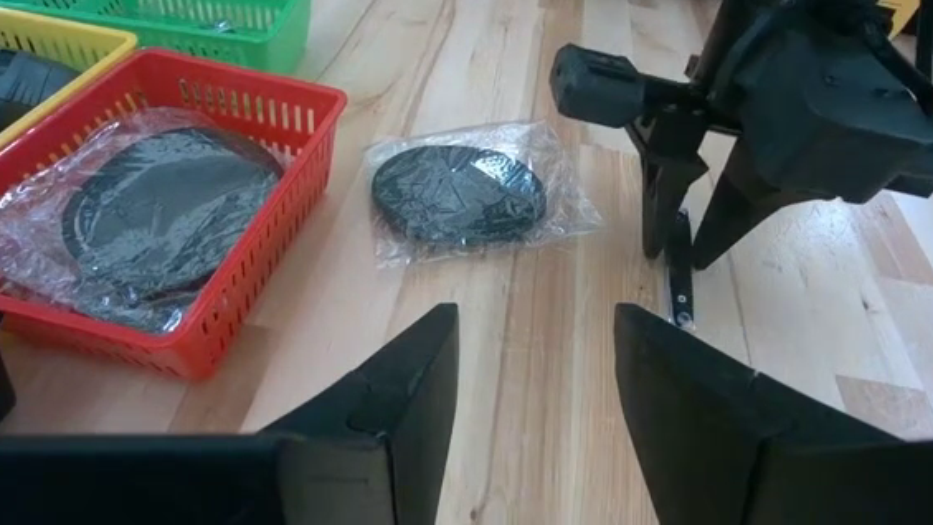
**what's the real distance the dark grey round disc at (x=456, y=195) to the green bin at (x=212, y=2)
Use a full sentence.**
The distance separating the dark grey round disc at (x=456, y=195) and the green bin at (x=212, y=2) is roughly 25 cm.

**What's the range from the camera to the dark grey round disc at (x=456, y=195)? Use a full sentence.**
The distance from the camera to the dark grey round disc at (x=456, y=195) is 30 cm.

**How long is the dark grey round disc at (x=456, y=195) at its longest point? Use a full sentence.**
The estimate for the length of the dark grey round disc at (x=456, y=195) is 10 cm.

